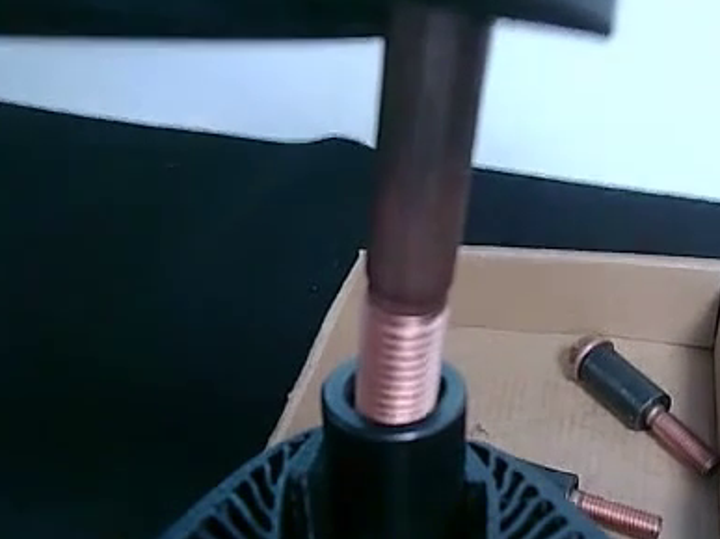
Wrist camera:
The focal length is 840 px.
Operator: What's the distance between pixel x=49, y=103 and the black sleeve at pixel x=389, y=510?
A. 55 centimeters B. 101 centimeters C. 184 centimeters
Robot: A.
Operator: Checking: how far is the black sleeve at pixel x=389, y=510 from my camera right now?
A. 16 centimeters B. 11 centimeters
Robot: B.
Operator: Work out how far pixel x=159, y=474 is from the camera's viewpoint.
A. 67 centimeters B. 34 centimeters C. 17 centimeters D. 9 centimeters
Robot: B.
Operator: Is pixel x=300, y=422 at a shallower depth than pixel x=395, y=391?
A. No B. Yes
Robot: A.
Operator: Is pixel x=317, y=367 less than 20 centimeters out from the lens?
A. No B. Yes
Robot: A.
